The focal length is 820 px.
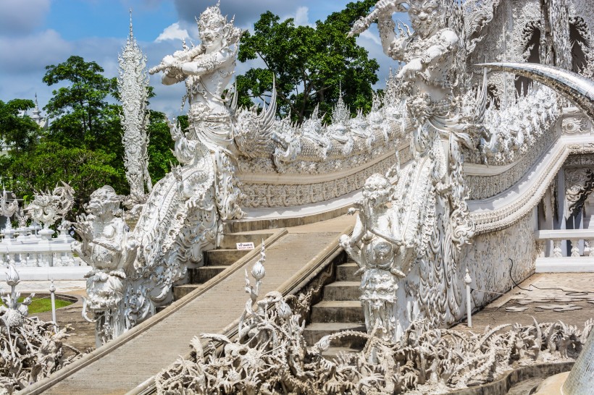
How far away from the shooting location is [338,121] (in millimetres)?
13625

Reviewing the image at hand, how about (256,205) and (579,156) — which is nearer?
(256,205)

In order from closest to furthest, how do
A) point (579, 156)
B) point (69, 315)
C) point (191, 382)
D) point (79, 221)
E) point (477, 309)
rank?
point (191, 382)
point (79, 221)
point (477, 309)
point (69, 315)
point (579, 156)

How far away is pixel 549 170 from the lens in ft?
40.5

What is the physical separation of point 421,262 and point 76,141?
90.8 feet

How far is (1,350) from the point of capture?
6.90 metres

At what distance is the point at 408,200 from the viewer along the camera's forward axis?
726cm

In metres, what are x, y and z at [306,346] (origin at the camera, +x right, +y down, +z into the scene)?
(0.07, 1.14, 6.28)

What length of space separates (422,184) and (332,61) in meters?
26.2

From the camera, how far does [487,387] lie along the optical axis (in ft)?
20.4

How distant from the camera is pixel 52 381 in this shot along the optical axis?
635 cm

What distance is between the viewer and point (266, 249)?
8781mm

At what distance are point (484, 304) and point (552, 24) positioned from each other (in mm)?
6952

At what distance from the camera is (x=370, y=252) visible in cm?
668

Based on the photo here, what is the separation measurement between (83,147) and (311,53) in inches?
388

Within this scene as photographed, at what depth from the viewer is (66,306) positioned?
40.3 feet

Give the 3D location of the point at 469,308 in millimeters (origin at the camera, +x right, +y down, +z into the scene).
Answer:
(1676, 1083, 7973)

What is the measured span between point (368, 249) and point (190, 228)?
2636 mm

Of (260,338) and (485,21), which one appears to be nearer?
(260,338)

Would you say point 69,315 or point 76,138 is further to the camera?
point 76,138

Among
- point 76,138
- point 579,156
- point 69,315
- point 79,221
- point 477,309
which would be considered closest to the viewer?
point 79,221

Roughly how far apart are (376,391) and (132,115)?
18637 millimetres

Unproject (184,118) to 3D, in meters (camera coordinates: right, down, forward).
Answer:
(-4.25, -2.99, 30.88)
